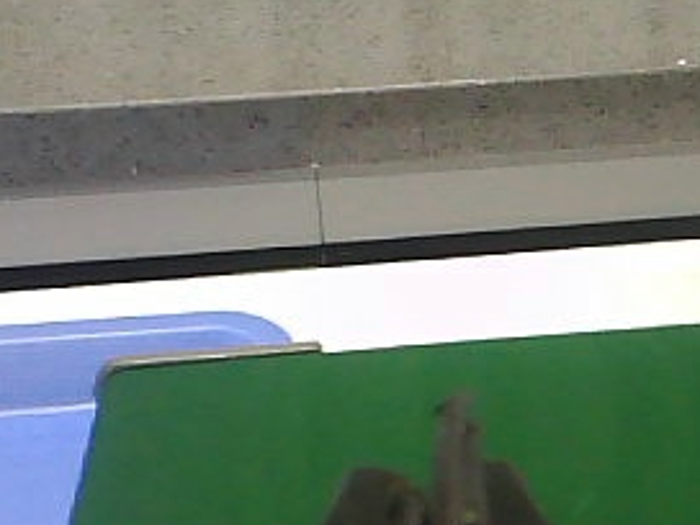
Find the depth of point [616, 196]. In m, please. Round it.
Around 0.62m.

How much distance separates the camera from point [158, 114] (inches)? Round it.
Estimated at 23in.

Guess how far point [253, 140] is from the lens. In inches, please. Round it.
Point [253, 140] sits about 23in away.

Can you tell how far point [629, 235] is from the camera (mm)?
I'd estimate 632mm.

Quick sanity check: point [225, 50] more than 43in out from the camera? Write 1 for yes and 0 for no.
0

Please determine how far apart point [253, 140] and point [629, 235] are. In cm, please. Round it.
Straight line: 20cm.

